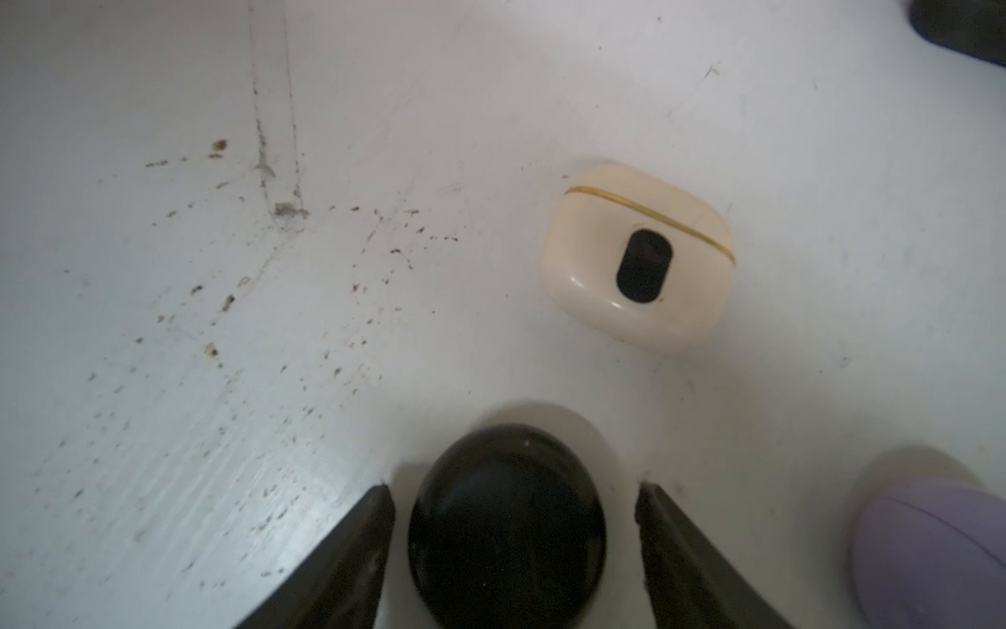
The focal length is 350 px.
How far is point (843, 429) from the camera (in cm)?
11.1
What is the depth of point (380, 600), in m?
0.088
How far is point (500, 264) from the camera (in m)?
0.113
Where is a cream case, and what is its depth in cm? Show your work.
Location: (637, 256)
Endpoints: (552, 225), (727, 294)
Apparent size = sqrt((727 - 552)**2 + (294 - 225)**2) = 188 px
True size ~ 5.1 cm
Distance = focal length * true size / apparent size = 350 * 5.1 / 188 = 9.5 cm
